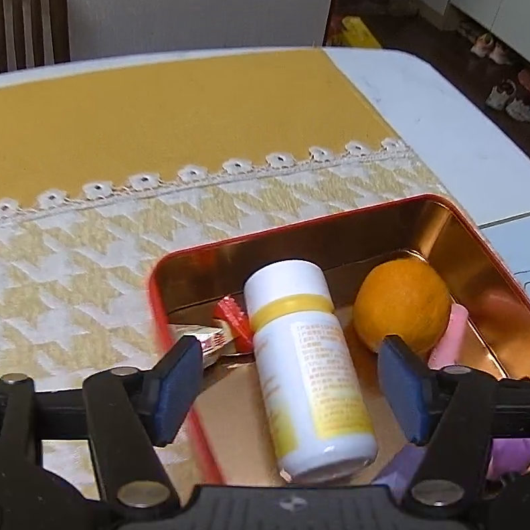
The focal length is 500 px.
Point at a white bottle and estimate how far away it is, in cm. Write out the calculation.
Pixel: (310, 370)
Edges: (259, 383), (352, 361)
Size in the image = √((352 - 259)² + (383 - 361)²) = 96 px
Physical size ≈ 4.4 cm
Depth = focal length × physical size / size in the image = 500 × 4.4 / 96 = 22.9 cm
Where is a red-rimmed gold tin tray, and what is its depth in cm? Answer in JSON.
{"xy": [431, 209], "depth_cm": 30.0}
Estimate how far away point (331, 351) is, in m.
0.227
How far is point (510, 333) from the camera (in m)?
0.269
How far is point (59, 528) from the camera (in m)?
0.049
